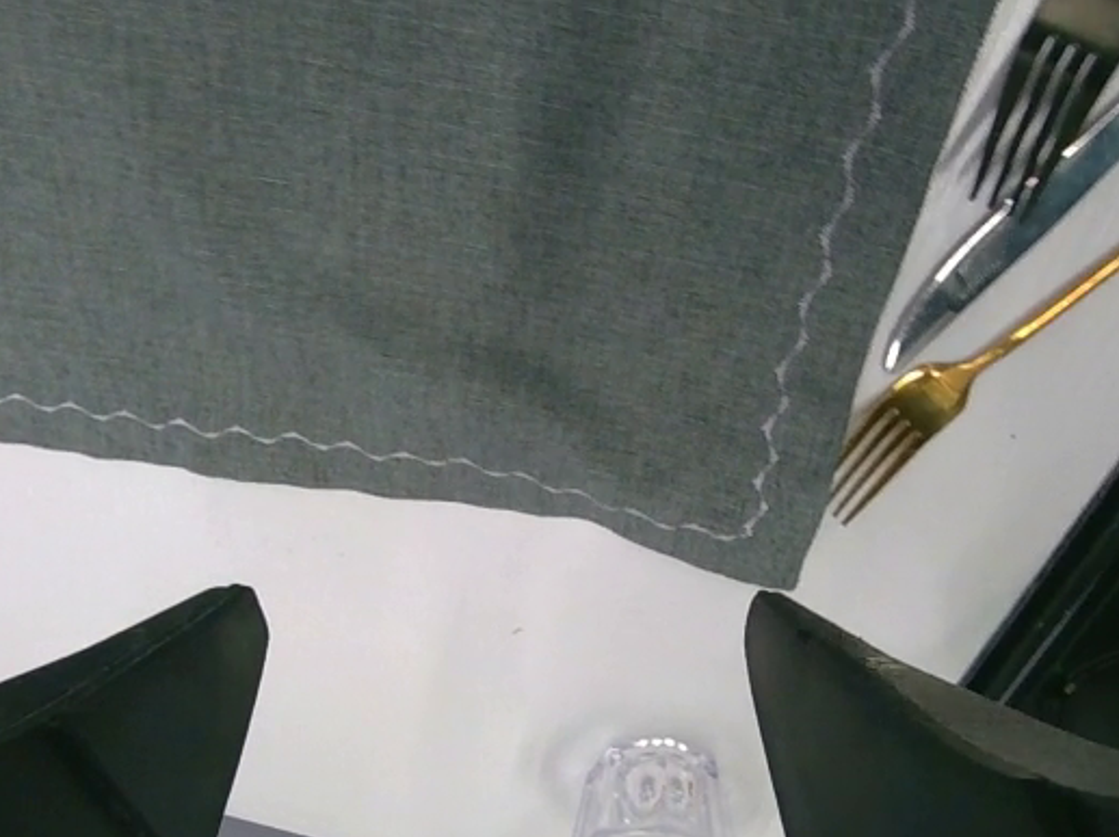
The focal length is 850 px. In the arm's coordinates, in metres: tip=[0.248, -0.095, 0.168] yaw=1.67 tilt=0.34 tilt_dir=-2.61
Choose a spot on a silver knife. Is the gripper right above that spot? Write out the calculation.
Silver knife: pixel (1001, 236)
Going straight down, the gripper lands at: (582, 301)
Error right in the picture ≈ 0.125 m
Error up in the picture ≈ 0.027 m
Picture right, in the arm's axes = (cos(yaw), sin(yaw)) = (cos(1.67), sin(1.67)) = (-0.099, 0.995)
Picture up, in the arm's axes = (-sin(yaw), cos(yaw)) = (-0.995, -0.099)
Move = error right × picture right + error up × picture up = 0.125 × (-0.099, 0.995) + 0.027 × (-0.995, -0.099) = (-0.039, 0.122) m
Goal = tip + move = (0.248, -0.095) + (-0.039, 0.122) = (0.209, 0.027) m
Distance to move = √((-0.039)² + 0.122²) = 0.128 m
Lined up (within 0.02 m)? 0.128 ≥ 0.02, so no
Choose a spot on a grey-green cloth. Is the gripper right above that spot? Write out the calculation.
Grey-green cloth: pixel (540, 247)
Going straight down, the gripper lands at: (582, 301)
Error right in the picture ≈ -0.014 m
Error up in the picture ≈ 0.018 m
Picture right, in the arm's axes = (cos(yaw), sin(yaw)) = (cos(1.67), sin(1.67)) = (-0.099, 0.995)
Picture up, in the arm's axes = (-sin(yaw), cos(yaw)) = (-0.995, -0.099)
Move = error right × picture right + error up × picture up = -0.014 × (-0.099, 0.995) + 0.018 × (-0.995, -0.099) = (-0.017, -0.016) m
Goal = tip + move = (0.248, -0.095) + (-0.017, -0.016) = (0.231, -0.111) m
Distance to move = √((-0.017)² + (-0.016)²) = 0.023 m
Lined up (within 0.02 m)? 0.023 ≥ 0.02, so no
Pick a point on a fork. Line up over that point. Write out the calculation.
Fork: pixel (1076, 37)
Going straight down, the gripper lands at: (582, 301)
Error right in the picture ≈ 0.130 m
Error up in the picture ≈ 0.080 m
Picture right, in the arm's axes = (cos(yaw), sin(yaw)) = (cos(1.67), sin(1.67)) = (-0.099, 0.995)
Picture up, in the arm's axes = (-sin(yaw), cos(yaw)) = (-0.995, -0.099)
Move = error right × picture right + error up × picture up = 0.130 × (-0.099, 0.995) + 0.080 × (-0.995, -0.099) = (-0.092, 0.121) m
Goal = tip + move = (0.248, -0.095) + (-0.092, 0.121) = (0.156, 0.026) m
Distance to move = √((-0.092)² + 0.121²) = 0.152 m
Lined up already (within 0.02 m)? 0.152 ≥ 0.02, so no
